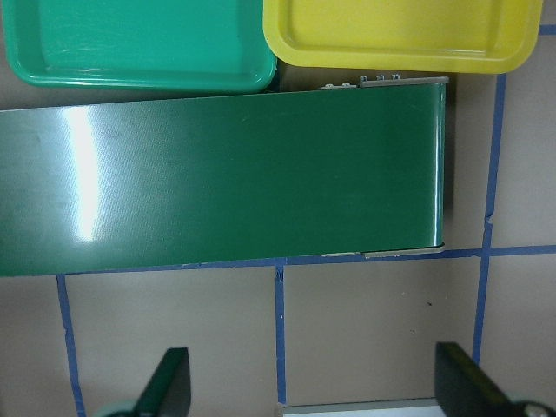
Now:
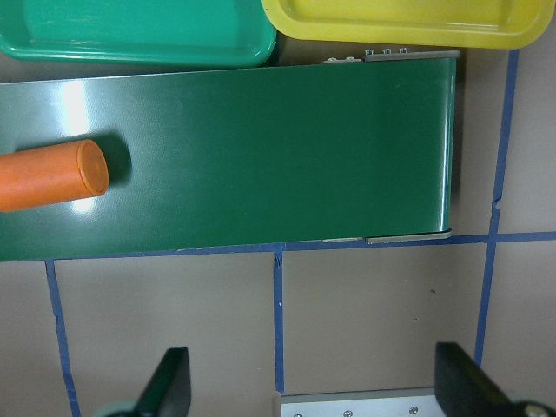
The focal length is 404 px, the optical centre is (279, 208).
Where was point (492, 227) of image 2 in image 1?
[485, 241]
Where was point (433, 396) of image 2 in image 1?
[433, 406]
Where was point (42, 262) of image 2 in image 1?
[53, 277]
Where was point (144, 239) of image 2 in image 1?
[152, 254]
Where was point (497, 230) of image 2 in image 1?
[490, 244]
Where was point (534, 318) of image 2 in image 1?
[529, 330]
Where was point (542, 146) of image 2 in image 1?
[531, 164]
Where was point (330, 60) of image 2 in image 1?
[327, 86]
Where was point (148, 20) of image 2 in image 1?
[157, 49]
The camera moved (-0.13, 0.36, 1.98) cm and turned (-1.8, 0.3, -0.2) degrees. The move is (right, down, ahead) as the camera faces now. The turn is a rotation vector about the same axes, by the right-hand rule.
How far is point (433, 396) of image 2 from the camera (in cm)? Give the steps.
Match in image 1: (433, 406)
Lens distortion: small
Without the rotation = (433, 406) rotated by (1.8, -0.3, 0.2) degrees = (428, 391)
Shift in x = 428 − 433 = -5 px, too small to triangulate
Estimated depth ≈ 48.8 cm
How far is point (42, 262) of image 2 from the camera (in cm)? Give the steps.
Match in image 1: (53, 277)
Lens distortion: small
Without the rotation = (53, 277) rotated by (1.8, -0.3, 0.2) degrees = (51, 263)
Shift in x = 51 − 42 = 9 px, too small to triangulate
Estimated depth ≈ 43.0 cm
